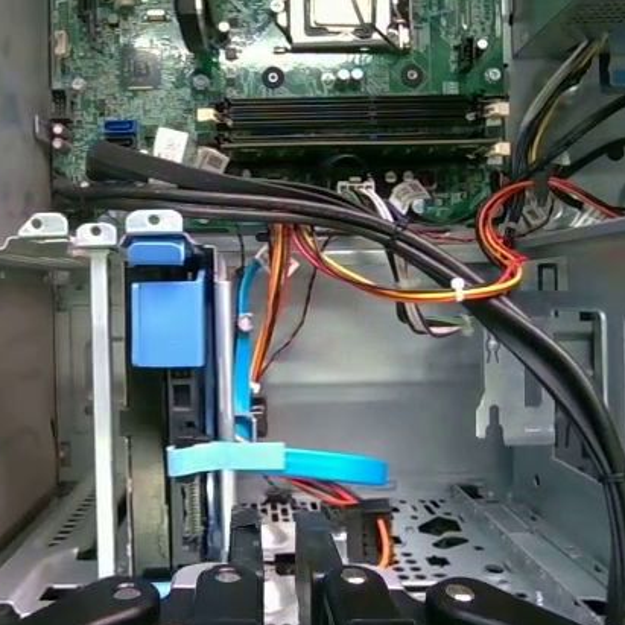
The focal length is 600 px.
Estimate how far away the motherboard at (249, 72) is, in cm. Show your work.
Real size ≈ 24.3 cm
Endpoints: (52, 72), (504, 72)
Size in the image = 504 − 52 = 452 px
Depth = focal length × real size / size in the image = 600 × 24.3 / 452 = 32.3 cm
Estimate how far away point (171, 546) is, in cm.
18.8
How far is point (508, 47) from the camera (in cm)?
33.0
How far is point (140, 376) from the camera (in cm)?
18.8
